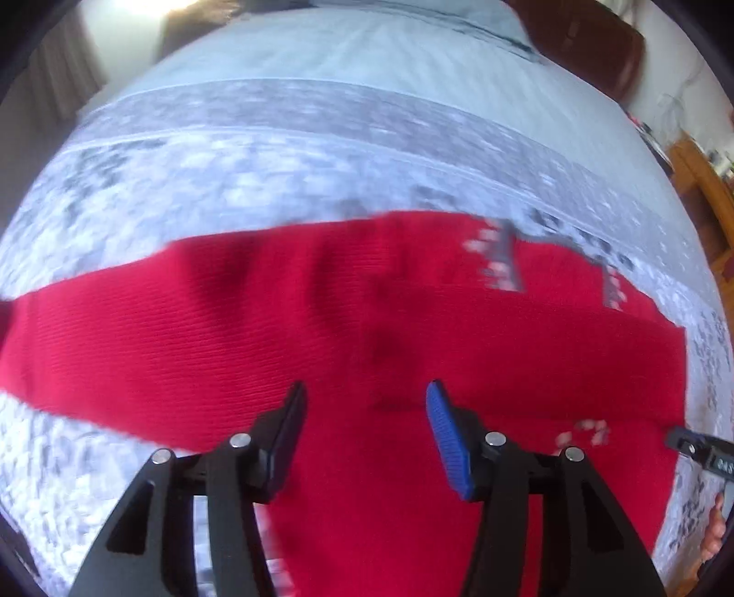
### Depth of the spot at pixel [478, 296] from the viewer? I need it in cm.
17.8

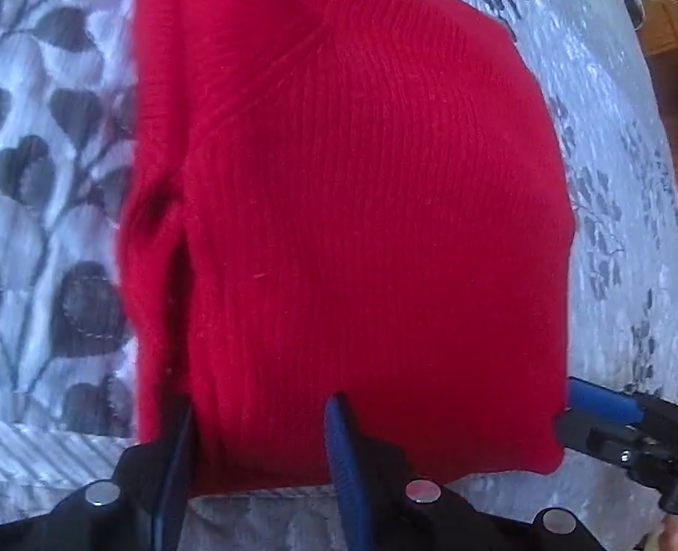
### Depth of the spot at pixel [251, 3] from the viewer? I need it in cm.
12.9

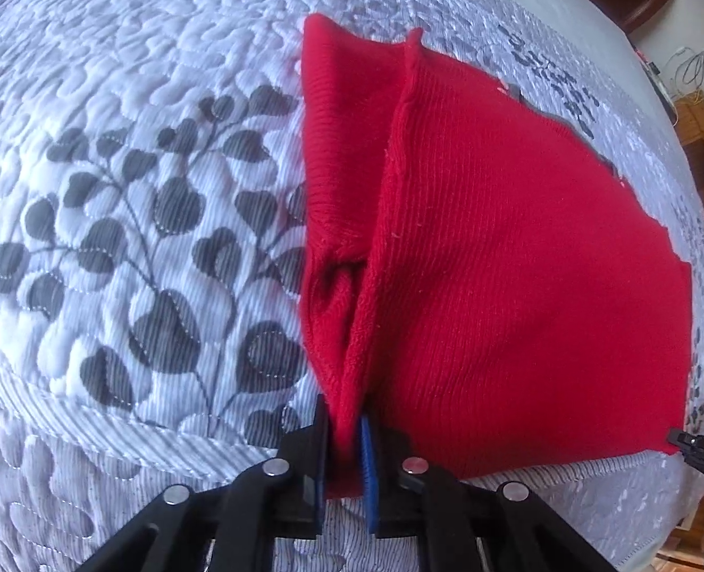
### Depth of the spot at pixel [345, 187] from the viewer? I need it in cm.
12.1

